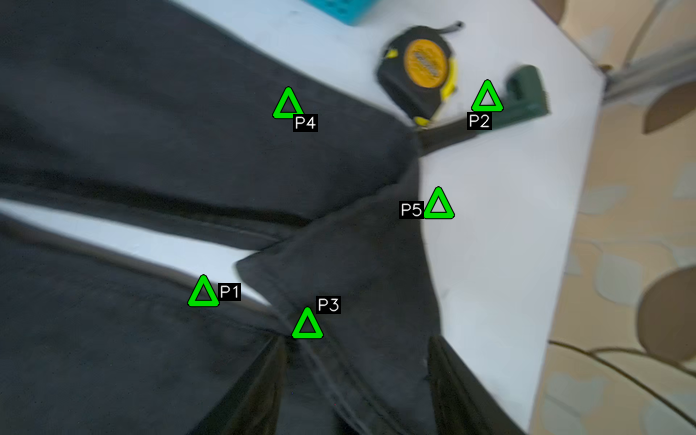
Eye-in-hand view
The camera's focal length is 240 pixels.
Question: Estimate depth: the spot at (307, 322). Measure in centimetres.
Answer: The depth of the spot at (307, 322) is 19.5 cm.

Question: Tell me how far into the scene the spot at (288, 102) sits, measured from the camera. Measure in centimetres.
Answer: The distance between the lens and the spot at (288, 102) is 21.2 cm.

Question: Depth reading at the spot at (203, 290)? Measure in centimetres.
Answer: The spot at (203, 290) lies at roughly 18.2 cm from the camera.

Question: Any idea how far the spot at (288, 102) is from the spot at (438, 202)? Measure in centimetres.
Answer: Between the spot at (288, 102) and the spot at (438, 202), the distance is 17.7 cm.

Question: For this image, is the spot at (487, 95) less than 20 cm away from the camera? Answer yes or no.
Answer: No

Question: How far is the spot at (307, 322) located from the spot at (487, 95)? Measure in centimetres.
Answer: From the spot at (307, 322) to the spot at (487, 95) it is 31.1 cm.

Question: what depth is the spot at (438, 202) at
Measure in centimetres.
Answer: From the lens, the spot at (438, 202) is about 26.5 cm away.

